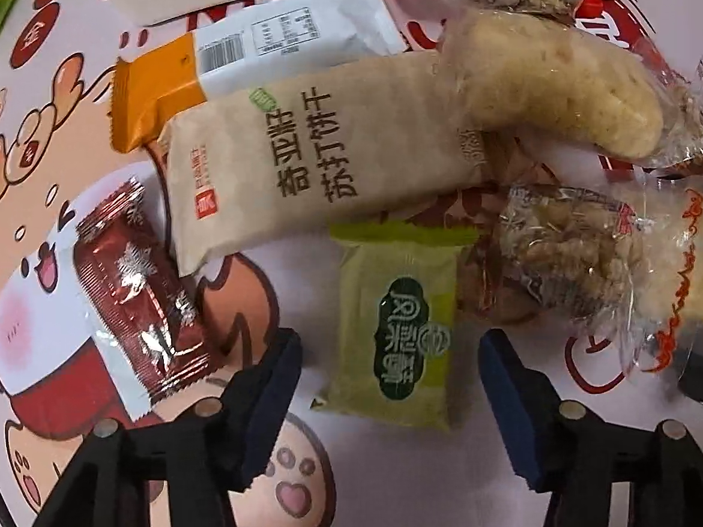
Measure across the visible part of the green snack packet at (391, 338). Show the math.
True span ≈ 6.4 cm
Edges: (382, 420), (405, 223)
Span in pixels = √((405 - 382)² + (420 - 223)²) = 198 px
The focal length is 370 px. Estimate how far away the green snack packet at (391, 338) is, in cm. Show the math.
Depth = focal length · true span / span in pixels = 370 · 6.4 / 198 = 12.0 cm
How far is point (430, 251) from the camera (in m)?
0.12
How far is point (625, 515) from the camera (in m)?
0.12
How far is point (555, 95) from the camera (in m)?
0.11
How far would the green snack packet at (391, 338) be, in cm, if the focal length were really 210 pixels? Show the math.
Depth = focal length · true span / span in pixels = 210 · 6.4 / 198 = 6.8 cm
